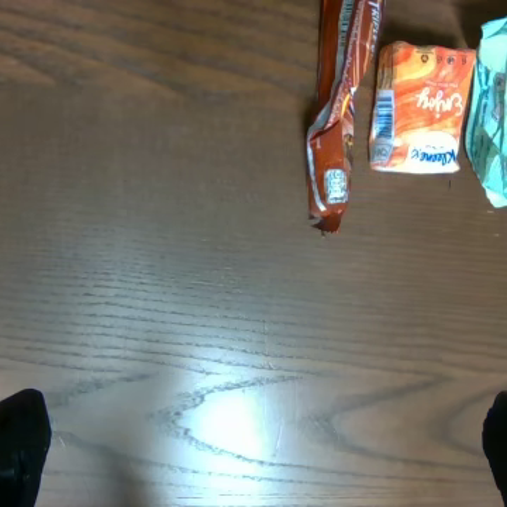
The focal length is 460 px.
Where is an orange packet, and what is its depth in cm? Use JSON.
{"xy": [423, 72], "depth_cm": 26.1}
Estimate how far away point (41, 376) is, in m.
0.302
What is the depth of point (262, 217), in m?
0.299
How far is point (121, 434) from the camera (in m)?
0.319
